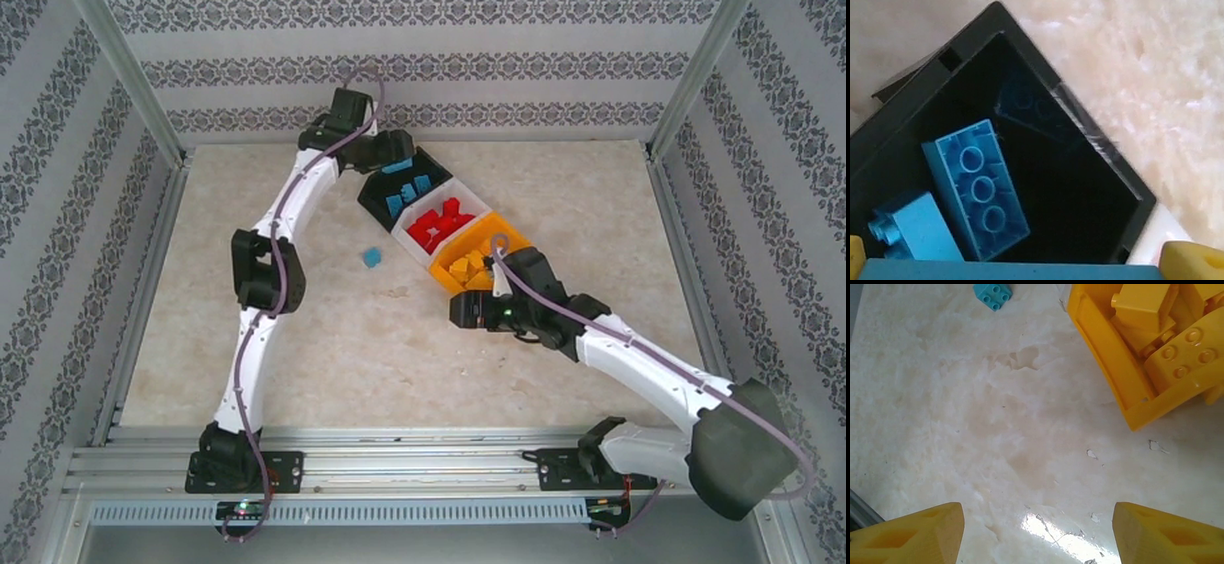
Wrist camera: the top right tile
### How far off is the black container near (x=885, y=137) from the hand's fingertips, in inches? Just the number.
2.6

